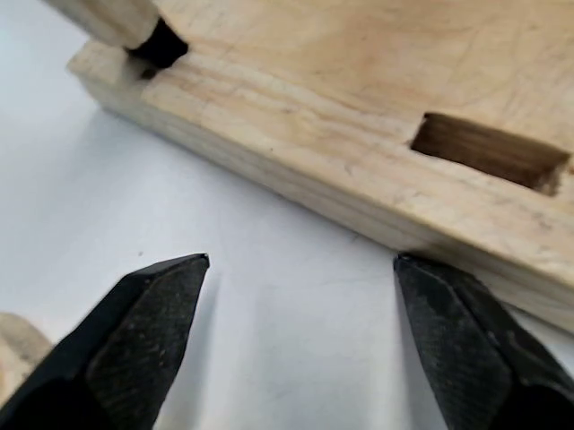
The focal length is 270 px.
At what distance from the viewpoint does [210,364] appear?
0.320ft

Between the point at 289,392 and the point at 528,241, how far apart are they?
3.17 inches

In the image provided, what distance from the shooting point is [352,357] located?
90mm

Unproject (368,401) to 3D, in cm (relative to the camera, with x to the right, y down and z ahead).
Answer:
(2.3, 5.2, 8.5)

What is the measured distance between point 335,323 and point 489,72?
0.301ft

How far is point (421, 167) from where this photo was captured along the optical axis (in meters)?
0.074

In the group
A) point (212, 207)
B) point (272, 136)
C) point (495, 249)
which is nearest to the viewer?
point (495, 249)

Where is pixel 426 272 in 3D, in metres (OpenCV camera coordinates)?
(0.035, 0.010, 0.073)

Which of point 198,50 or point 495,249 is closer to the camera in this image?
point 495,249

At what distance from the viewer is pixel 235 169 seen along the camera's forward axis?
11.7cm

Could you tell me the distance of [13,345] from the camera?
0.100m

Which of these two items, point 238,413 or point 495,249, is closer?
point 495,249

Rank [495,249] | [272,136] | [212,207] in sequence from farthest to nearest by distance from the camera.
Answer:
[212,207] > [272,136] > [495,249]

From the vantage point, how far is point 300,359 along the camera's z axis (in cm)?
9.2

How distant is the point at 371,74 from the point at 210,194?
3.06 inches

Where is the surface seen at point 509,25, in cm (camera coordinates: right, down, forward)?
(6.9, -6.9, 8.6)

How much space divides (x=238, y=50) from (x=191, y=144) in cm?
4.2

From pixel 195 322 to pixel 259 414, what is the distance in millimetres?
40

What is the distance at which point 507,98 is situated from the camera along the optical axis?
7.7 centimetres

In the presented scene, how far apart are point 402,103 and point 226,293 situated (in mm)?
89

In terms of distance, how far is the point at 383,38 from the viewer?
0.094m

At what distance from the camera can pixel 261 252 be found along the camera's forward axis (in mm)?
107

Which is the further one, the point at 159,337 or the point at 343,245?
the point at 343,245
